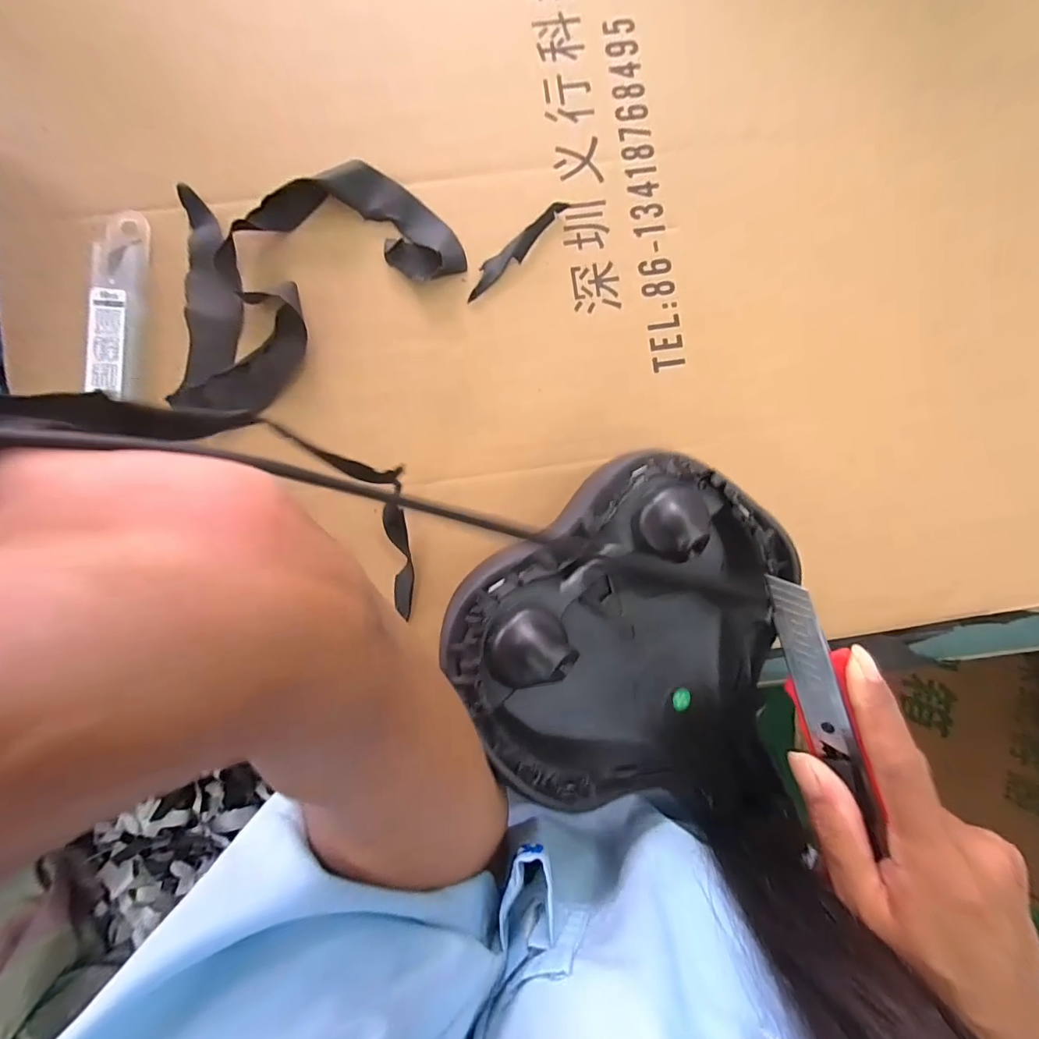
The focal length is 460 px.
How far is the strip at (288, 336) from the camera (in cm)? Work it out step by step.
Edges: (187, 270), (467, 268)
Real span: about 15.4 cm
Span in pixels = sqrt((467 - 187)^2 + (270 - 268)^2) = 280 px
Depth = focal length * real span / span in pixels = 460 * 15.4 / 280 = 25.3 cm
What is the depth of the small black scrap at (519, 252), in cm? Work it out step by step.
Edges: (470, 293), (569, 207)
Real span: about 7.5 cm
Span in pixels = sqrt((569 - 470)^2 + (293 - 207)^2) = 131 px
Depth = focal length * real span / span in pixels = 460 * 7.5 / 131 = 26.3 cm
